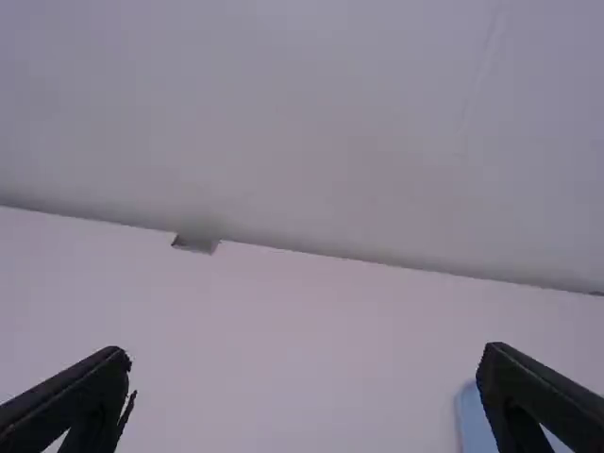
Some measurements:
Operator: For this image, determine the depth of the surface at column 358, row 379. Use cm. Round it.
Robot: 40cm.
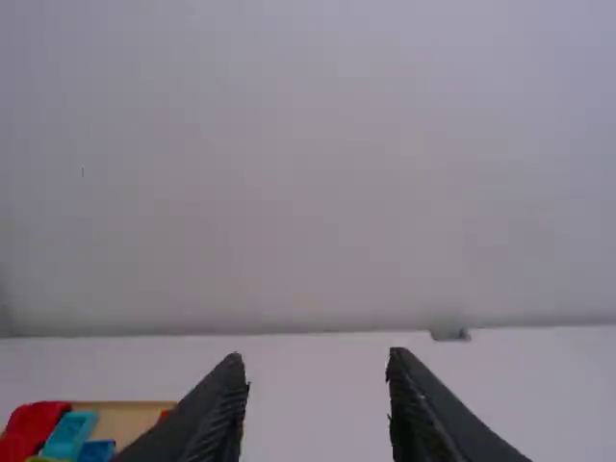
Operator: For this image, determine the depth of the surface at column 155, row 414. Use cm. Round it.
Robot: 48cm.
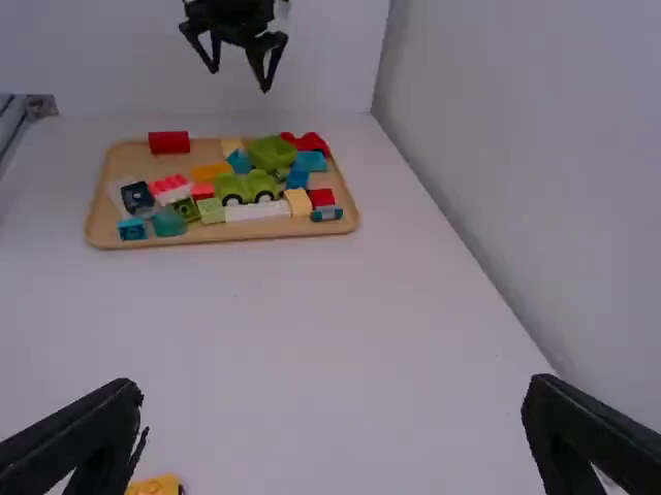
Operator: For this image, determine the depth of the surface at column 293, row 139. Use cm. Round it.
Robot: 73cm.
